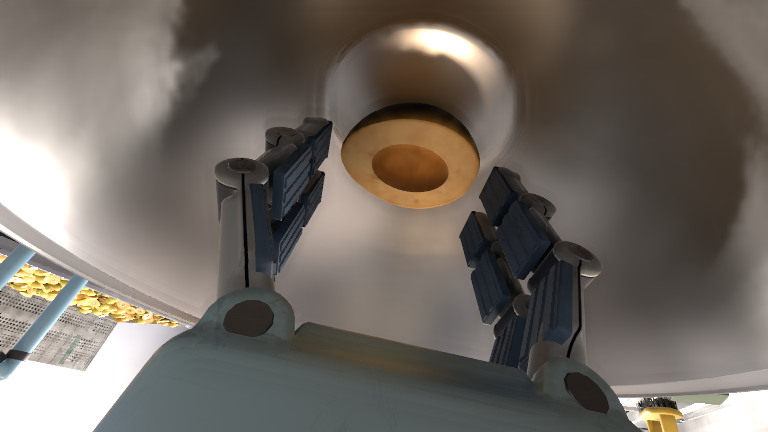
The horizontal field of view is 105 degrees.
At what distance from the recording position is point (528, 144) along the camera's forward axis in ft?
0.561

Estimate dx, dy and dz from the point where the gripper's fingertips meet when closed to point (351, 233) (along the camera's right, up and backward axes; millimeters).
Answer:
(-34, -23, -85)

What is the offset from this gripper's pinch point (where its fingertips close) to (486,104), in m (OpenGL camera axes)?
(0.048, 0.053, -0.017)

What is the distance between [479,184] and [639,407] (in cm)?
102.1

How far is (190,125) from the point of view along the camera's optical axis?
0.139m

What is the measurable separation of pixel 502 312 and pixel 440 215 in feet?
0.354

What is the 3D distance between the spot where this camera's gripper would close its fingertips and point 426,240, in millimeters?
92

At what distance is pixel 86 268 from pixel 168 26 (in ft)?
0.337

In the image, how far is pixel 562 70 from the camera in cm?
12.6

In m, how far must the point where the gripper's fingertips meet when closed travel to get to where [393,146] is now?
0.036

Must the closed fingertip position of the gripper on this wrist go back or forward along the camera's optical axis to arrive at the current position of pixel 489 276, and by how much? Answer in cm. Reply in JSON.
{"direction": "back", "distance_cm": 2.1}

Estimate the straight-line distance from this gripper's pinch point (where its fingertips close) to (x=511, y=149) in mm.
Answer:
83

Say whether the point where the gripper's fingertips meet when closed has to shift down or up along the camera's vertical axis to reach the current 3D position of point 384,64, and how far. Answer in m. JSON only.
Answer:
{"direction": "up", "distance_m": 0.071}

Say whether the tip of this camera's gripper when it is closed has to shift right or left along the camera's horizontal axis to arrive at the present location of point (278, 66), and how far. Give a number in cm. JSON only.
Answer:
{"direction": "left", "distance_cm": 6.0}

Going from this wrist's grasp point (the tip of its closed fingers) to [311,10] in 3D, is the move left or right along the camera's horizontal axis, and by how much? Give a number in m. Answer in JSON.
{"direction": "left", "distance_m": 0.038}

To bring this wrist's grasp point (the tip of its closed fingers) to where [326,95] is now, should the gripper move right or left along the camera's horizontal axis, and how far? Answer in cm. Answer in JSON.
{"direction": "left", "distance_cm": 4.3}

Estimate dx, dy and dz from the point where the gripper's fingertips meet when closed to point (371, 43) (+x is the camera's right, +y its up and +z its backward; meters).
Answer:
(-0.015, 0.077, 0.000)

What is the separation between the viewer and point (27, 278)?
1.819 metres

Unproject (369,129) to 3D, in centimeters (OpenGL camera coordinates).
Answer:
(-0.7, 4.2, -14.4)

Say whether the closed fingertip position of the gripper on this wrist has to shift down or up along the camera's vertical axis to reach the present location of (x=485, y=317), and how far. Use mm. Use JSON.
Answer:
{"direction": "down", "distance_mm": 51}
